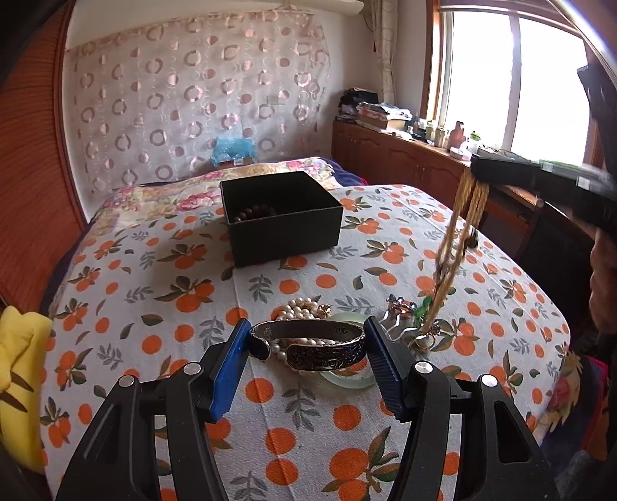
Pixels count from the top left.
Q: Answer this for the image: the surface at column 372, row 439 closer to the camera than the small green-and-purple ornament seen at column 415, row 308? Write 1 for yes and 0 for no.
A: 1
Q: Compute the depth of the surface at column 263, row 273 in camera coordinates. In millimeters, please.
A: ~252 mm
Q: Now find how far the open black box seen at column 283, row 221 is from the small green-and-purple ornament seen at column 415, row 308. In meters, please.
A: ~0.161 m
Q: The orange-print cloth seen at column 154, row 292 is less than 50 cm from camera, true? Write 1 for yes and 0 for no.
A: 1
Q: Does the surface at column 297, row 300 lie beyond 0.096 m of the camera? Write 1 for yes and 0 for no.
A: 1
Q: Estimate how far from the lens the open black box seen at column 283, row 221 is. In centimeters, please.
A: ~24.0 cm
